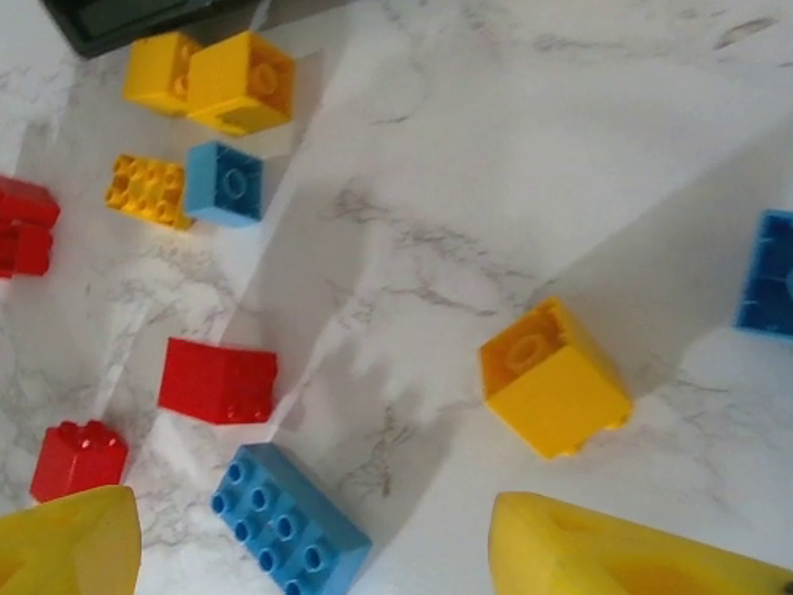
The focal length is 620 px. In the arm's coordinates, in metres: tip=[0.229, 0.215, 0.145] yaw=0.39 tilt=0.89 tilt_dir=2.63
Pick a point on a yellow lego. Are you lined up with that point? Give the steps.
Yellow lego: pixel (554, 388)
Spot straight below the gripper: (574, 471)
Error right in the image ≈ 0.005 m (as if seen from straight overhead; perspective puts the point's pixel left of the landing spot)
Error up in the image ≈ 0.025 m
Image right, in the arm's axes = (cos(yaw), sin(yaw)) = (cos(0.39), sin(0.39)) = (0.925, 0.380)
Image up, in the arm's axes = (-sin(yaw), cos(yaw)) = (-0.380, 0.925)
Move = error right × image right + error up × image up = 0.005 × (0.925, 0.380) + 0.025 × (-0.380, 0.925) = (-0.005, 0.025) m
Target = tip + move = (0.229, 0.215) + (-0.005, 0.025) = (0.224, 0.240) m
Length of the move = √((-0.005)² + 0.025²) = 0.025 m
Lined up (within 0.02 m)? 0.025 ≥ 0.02, so no
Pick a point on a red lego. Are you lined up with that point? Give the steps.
Red lego: pixel (211, 383)
Spot straight below the gripper: (574, 471)
Error right in the image ≈ -0.130 m
Error up in the image ≈ 0.031 m
Image right, in the arm's axes = (cos(yaw), sin(yaw)) = (cos(0.39), sin(0.39)) = (0.925, 0.380)
Image up, in the arm's axes = (-sin(yaw), cos(yaw)) = (-0.380, 0.925)
Move = error right × image right + error up × image up = -0.130 × (0.925, 0.380) + 0.031 × (-0.380, 0.925) = (-0.132, -0.021) m
Target = tip + move = (0.229, 0.215) + (-0.132, -0.021) = (0.097, 0.194) m
Length of the move = √((-0.132)² + (-0.021)²) = 0.134 m
Lined up (within 0.02 m)? 0.134 ≥ 0.02, so no
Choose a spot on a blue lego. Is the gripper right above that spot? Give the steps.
Blue lego: pixel (299, 537)
Spot straight below the gripper: (574, 471)
Error right in the image ≈ -0.095 m
Error up in the image ≈ -0.027 m
Image right, in the arm's axes = (cos(yaw), sin(yaw)) = (cos(0.39), sin(0.39)) = (0.925, 0.380)
Image up, in the arm's axes = (-sin(yaw), cos(yaw)) = (-0.380, 0.925)
Move = error right × image right + error up × image up = -0.095 × (0.925, 0.380) + (-0.027) × (-0.380, 0.925) = (-0.078, -0.061) m
Target = tip + move = (0.229, 0.215) + (-0.078, -0.061) = (0.151, 0.154) m
Length of the move = √((-0.078)² + (-0.061)²) = 0.099 m
Lined up (within 0.02 m)? 0.099 ≥ 0.02, so no
